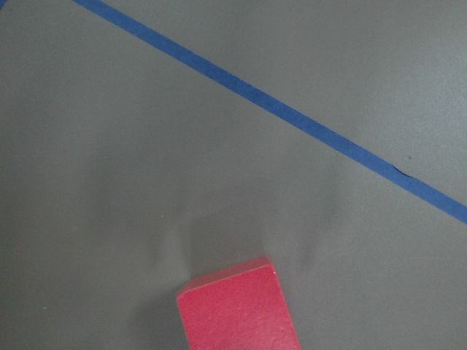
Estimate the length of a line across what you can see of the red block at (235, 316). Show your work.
Real span ≈ 5.2 cm
Endpoints: (186, 333), (284, 301)
Apparent span = √((284 − 186)² + (333 − 301)²) = 103 px
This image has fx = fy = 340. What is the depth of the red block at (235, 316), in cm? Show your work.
Distance from the camera = focal length × real span / apparent span = 340 × 5.2 / 103 = 17.2 cm
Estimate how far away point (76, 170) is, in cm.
22.9
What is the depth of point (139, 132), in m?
0.231
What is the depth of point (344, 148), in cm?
22.5
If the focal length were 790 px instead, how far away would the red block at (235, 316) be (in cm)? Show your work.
Distance from the camera = focal length × real span / apparent span = 790 × 5.2 / 103 = 39.9 cm
